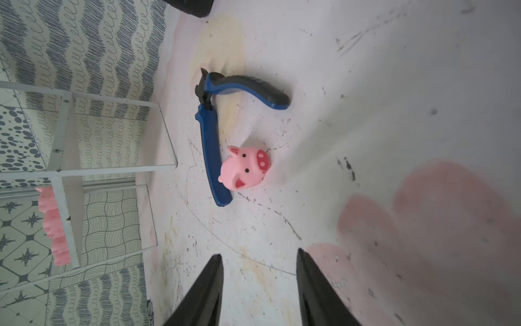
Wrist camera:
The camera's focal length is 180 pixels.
Q: What vertical jog, in the tool frame, puts the fingertips in line with the blue-handled pliers seen at (209, 152) in m?
A: 0.003 meters up
Q: Which direction, left or right, aligns the end effector with the blue-handled pliers seen at (209, 152)?
A: left
Q: how far forward must the claw go to be level with the blue-handled pliers seen at (209, 152)
(in m)
A: 0.123 meters
